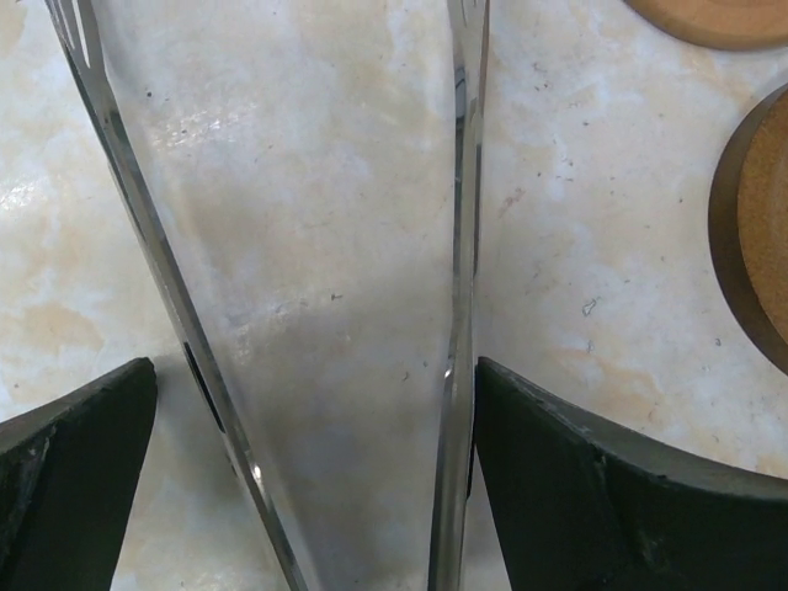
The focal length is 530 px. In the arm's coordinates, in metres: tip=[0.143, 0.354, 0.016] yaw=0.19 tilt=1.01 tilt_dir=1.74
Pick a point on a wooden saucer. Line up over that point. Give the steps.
Wooden saucer: pixel (772, 30)
Spot straight below the gripper: (310, 372)
Offset right in the image ≈ 0.138 m
Offset up in the image ≈ 0.105 m
Image right, in the arm's axes = (cos(yaw), sin(yaw)) = (cos(0.19), sin(0.19)) = (0.982, 0.189)
Image up, in the arm's axes = (-sin(yaw), cos(yaw)) = (-0.189, 0.982)
Move = offset right × image right + offset up × image up = 0.138 × (0.982, 0.189) + 0.105 × (-0.189, 0.982) = (0.116, 0.129) m
Goal = tip + move = (0.143, 0.354) + (0.116, 0.129) = (0.259, 0.483) m
Length of the move = √(0.116² + 0.129²) = 0.173 m
Lined up already (within 0.02 m)? 0.173 ≥ 0.02, so no
